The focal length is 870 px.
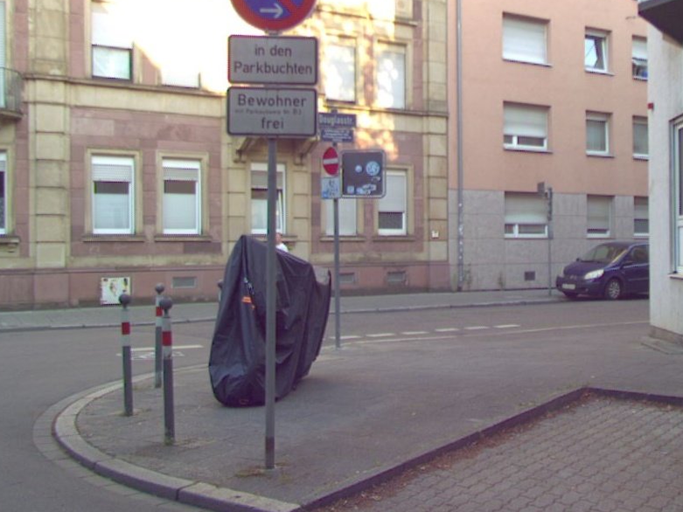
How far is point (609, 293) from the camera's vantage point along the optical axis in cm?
2354

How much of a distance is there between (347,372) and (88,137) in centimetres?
1259

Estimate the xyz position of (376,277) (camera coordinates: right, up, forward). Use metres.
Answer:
(1.01, -0.58, 24.31)

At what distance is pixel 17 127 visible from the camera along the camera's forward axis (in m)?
19.9

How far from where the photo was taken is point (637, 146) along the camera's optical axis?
101ft

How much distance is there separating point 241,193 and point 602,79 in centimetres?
1358

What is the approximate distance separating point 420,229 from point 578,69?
8132mm

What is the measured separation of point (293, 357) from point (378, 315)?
475 inches

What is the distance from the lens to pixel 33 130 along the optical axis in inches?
785

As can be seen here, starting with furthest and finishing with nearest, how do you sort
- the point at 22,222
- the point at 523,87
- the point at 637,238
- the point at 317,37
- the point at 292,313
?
the point at 637,238 → the point at 523,87 → the point at 22,222 → the point at 292,313 → the point at 317,37

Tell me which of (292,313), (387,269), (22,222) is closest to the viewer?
(292,313)

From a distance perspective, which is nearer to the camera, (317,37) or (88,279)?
(317,37)

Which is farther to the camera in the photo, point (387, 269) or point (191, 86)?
point (387, 269)

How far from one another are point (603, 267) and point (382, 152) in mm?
13457

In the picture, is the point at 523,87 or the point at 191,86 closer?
the point at 191,86

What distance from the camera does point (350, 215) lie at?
24253 millimetres

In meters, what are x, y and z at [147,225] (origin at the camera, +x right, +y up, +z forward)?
(-4.64, 0.72, 21.34)

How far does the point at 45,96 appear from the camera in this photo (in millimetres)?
20020

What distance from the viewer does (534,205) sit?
27.4 metres

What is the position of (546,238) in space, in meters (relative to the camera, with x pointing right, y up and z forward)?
(6.62, 0.55, 27.72)

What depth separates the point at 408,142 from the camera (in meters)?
25.0

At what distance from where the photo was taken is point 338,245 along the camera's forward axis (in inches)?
939

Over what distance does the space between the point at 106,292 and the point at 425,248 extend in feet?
30.0
